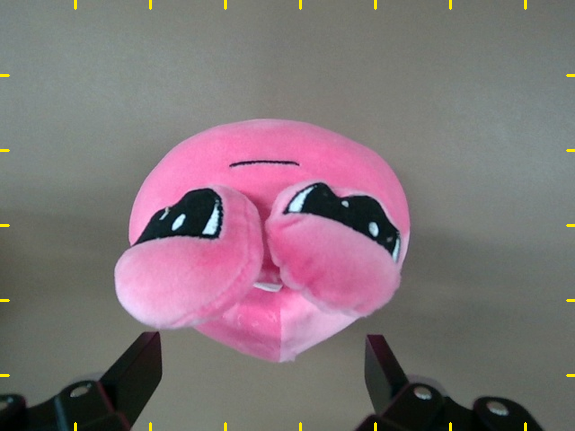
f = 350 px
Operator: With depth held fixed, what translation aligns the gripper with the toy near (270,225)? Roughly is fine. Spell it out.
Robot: Right: zero centimetres and up: six centimetres.
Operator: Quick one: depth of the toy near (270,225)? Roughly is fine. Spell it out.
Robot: Thirteen centimetres.
